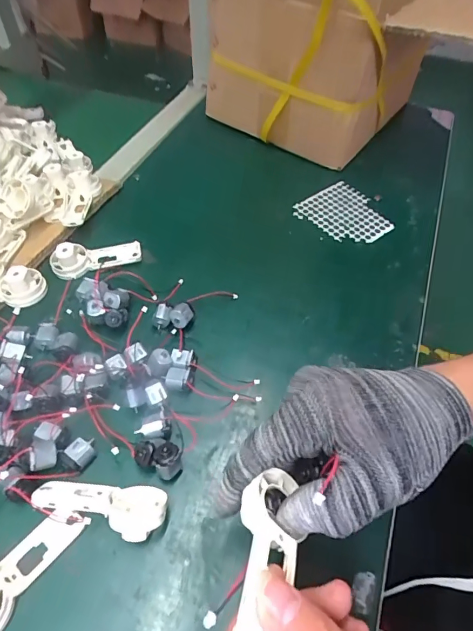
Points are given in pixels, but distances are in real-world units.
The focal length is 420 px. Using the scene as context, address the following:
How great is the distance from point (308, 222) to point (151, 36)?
186.5 cm

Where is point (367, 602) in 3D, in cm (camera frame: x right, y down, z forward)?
(8.9, 19.4, 28.3)

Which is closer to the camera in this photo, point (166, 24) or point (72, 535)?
point (72, 535)

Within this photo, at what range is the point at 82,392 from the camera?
1.141 ft

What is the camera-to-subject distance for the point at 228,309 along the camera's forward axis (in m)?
0.429

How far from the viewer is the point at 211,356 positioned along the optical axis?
15.56 inches

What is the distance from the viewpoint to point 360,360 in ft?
1.311

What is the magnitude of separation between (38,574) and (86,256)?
0.290 m

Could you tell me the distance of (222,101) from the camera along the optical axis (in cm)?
59.9

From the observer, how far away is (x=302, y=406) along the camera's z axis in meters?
0.230

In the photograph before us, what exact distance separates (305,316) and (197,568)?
0.793 ft

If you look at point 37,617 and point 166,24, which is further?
point 166,24

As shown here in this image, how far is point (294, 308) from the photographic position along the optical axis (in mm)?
434

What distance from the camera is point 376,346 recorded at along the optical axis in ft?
1.342

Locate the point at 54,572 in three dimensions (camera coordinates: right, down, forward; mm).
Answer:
(-124, 175, 286)

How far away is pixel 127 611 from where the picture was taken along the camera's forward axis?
0.275 meters

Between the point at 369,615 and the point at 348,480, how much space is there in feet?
0.446

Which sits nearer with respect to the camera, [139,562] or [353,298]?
[139,562]

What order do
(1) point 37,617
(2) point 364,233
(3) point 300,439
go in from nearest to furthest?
(3) point 300,439 < (1) point 37,617 < (2) point 364,233

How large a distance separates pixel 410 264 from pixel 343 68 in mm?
320

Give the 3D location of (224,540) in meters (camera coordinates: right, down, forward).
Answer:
(-0.009, 0.162, 0.303)

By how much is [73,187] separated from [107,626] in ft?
1.376

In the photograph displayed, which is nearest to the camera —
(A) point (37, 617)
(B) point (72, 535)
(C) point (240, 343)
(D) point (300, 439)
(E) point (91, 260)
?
(D) point (300, 439)
